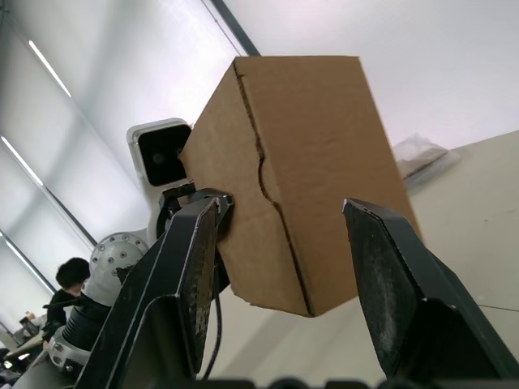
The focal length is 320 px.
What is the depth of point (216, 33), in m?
0.971
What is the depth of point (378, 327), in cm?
7.6
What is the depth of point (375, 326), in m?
0.078
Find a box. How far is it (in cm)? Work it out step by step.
Pixel: (287, 137)
Endpoints: (251, 58), (339, 304)
Size in the image = √((339 - 251)² + (304 - 58)²) = 261 px
True size ≈ 9.1 cm
Depth = focal length · true size / size in the image = 320 · 9.1 / 261 = 11.2 cm
